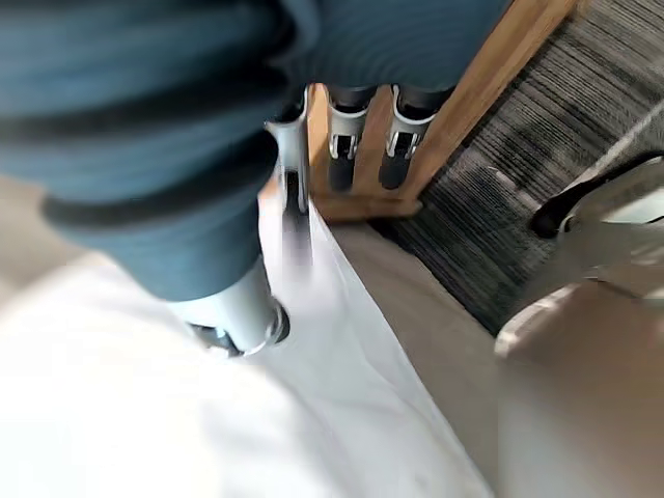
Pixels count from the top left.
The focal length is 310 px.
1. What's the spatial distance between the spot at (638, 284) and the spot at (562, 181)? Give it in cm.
56.1 centimetres
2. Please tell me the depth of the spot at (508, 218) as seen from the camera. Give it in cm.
67.1 centimetres
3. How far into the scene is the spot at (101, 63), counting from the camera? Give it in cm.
3.7 centimetres
